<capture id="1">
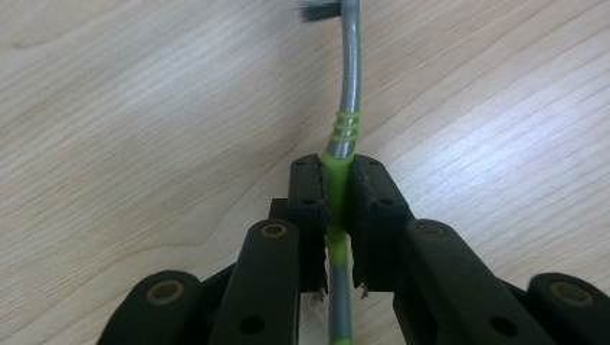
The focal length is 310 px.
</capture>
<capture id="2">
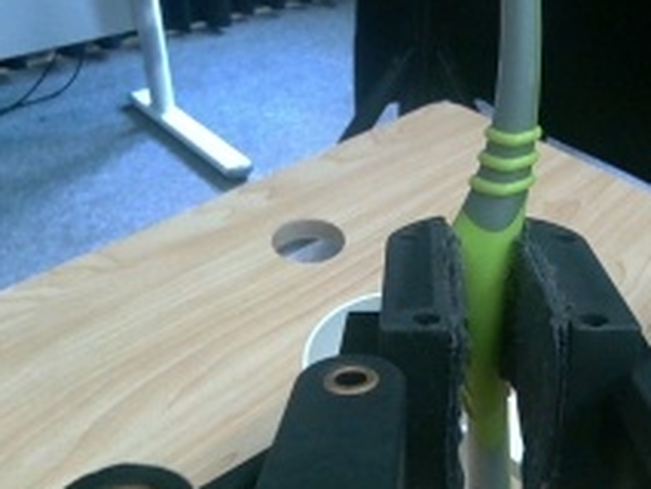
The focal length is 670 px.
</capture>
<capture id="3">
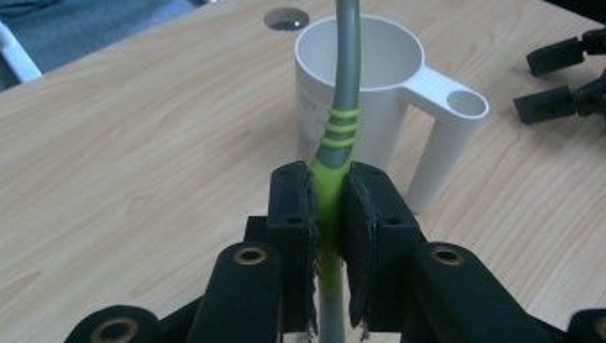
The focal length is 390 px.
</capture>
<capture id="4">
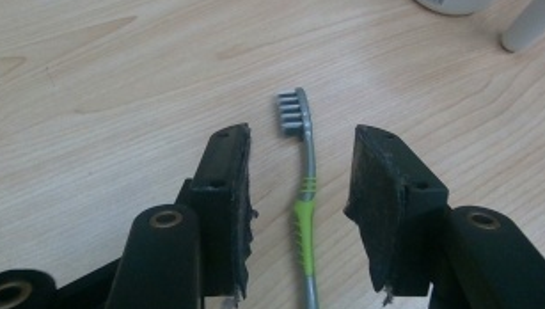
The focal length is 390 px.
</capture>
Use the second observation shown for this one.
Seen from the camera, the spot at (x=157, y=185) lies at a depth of 1649 mm.
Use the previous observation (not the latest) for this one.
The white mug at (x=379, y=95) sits 214 mm from the camera.
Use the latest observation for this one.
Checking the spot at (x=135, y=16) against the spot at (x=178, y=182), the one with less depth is the spot at (x=178, y=182).
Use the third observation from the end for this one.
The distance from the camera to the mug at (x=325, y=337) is 267 mm.
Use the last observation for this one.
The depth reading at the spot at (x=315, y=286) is 186 mm.
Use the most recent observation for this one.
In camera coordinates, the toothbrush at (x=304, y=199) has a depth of 201 mm.
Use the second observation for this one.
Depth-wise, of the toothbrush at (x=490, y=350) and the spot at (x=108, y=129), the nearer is the toothbrush at (x=490, y=350).
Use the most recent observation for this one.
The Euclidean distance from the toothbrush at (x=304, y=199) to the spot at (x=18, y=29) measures 212 mm.
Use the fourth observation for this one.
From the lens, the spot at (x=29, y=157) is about 211 mm away.
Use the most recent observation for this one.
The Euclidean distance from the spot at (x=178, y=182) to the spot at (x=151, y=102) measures 54 mm.
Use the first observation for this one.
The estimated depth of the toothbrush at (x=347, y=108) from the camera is 93 mm.
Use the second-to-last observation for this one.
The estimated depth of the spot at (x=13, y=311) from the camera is 223 mm.
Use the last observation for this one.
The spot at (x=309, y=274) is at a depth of 186 mm.
